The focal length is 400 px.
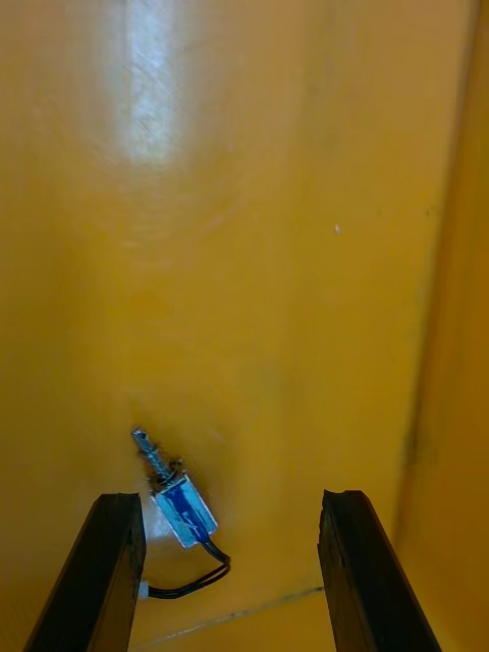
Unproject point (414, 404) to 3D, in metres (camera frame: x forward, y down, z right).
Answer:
(0.197, 0.044, 0.089)

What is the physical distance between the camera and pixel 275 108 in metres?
0.137

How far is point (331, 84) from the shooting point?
0.465ft

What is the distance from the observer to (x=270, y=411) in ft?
0.554

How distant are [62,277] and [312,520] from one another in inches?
6.28

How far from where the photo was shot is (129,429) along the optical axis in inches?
5.88

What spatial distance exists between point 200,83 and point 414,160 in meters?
0.091

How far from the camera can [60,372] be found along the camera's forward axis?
0.445 ft

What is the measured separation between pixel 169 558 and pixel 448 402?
0.462ft

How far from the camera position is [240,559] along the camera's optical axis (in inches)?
7.26

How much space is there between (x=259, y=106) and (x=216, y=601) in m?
0.212

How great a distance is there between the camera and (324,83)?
0.141 metres

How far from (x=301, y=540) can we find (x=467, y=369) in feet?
0.370

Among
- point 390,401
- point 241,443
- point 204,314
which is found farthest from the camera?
point 390,401

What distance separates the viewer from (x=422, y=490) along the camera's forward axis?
7.80 inches

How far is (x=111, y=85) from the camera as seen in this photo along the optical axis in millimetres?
119

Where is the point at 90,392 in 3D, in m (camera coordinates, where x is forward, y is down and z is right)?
(0.141, 0.027, -0.051)

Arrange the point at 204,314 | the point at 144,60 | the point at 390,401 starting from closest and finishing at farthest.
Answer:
1. the point at 144,60
2. the point at 204,314
3. the point at 390,401

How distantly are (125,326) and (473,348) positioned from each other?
140 millimetres

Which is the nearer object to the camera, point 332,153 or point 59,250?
point 59,250

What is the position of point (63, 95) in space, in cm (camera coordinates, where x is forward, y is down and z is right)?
(11.6, -6.5, -5.0)

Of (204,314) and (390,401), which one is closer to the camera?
(204,314)

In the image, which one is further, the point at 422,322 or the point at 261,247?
the point at 422,322
